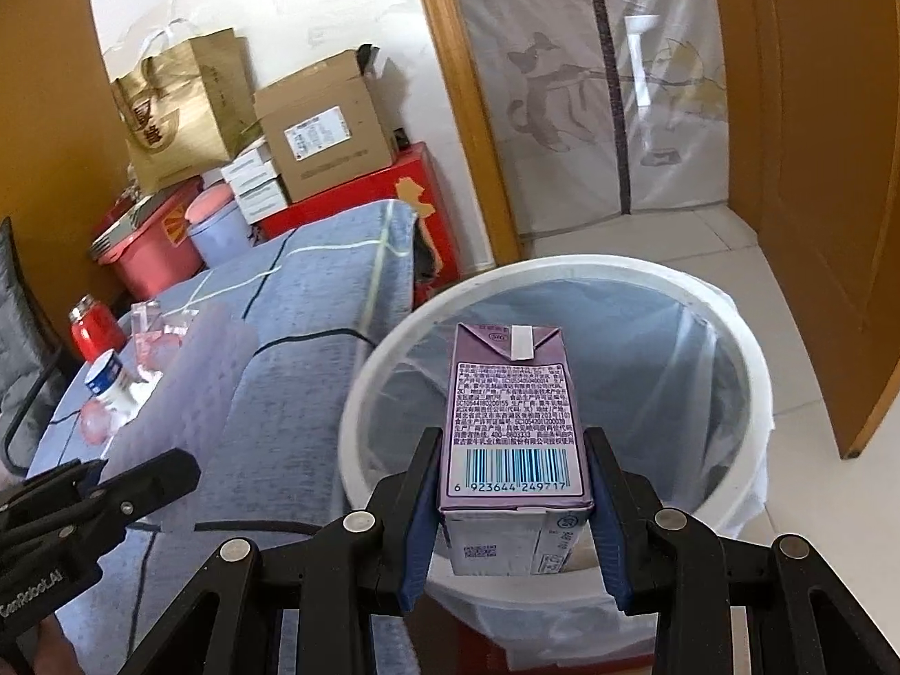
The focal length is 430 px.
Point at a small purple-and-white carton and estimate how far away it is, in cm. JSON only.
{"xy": [514, 473], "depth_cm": 9.9}
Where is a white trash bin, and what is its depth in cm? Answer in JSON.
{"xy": [667, 367], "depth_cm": 28.3}
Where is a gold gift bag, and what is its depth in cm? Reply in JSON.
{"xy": [186, 104], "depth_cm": 57.8}
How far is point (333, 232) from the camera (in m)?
0.468
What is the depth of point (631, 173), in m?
1.280
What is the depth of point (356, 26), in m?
0.721
